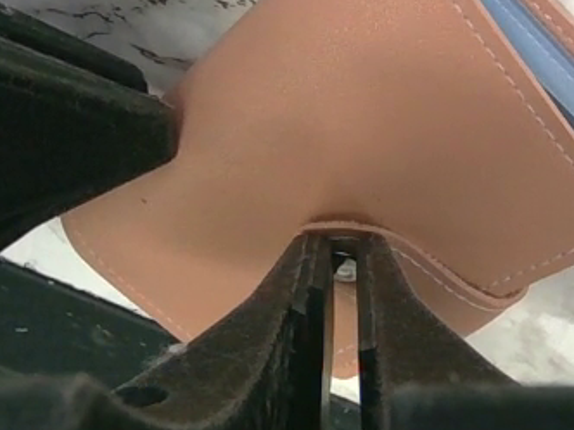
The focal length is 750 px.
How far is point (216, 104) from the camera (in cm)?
14.2
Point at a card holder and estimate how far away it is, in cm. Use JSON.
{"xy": [410, 107], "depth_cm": 13.0}
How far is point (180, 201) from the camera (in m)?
0.154
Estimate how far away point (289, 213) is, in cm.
15.0
